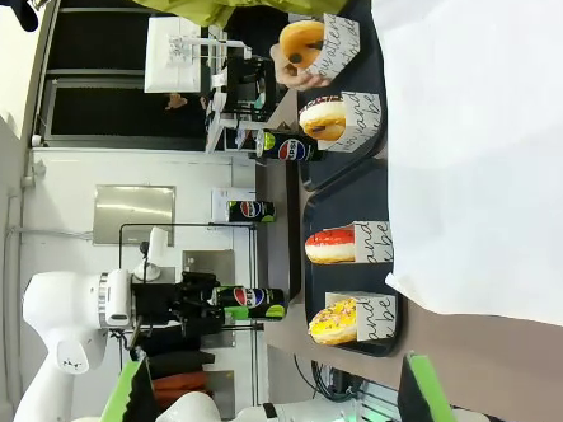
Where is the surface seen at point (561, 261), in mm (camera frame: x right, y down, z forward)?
(212, 35, 303)

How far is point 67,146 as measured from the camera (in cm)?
475.7

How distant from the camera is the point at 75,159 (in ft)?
15.53

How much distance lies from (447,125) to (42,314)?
598mm

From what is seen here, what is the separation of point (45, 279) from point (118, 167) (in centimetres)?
449.3

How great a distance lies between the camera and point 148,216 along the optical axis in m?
4.83

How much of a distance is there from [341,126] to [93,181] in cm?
467.3

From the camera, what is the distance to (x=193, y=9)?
74.5cm

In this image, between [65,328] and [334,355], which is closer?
[65,328]

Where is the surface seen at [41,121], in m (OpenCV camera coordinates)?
(-2.732, -1.058, 4.716)

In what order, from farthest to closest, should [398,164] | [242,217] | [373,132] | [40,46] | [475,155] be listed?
[40,46], [242,217], [373,132], [398,164], [475,155]

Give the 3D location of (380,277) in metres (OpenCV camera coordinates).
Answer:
(0.132, 0.088, 0.598)

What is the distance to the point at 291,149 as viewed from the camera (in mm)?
774

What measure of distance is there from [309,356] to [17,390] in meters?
4.32

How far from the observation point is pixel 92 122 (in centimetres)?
487.2

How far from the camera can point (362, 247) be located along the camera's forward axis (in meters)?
0.54

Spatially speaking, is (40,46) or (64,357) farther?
(40,46)

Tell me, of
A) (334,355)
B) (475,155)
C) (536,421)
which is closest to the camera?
(536,421)

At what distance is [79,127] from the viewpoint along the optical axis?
4.83 metres

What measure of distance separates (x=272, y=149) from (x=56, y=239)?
4489 mm

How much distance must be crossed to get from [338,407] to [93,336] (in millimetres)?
616

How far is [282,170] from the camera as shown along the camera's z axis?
3.418ft
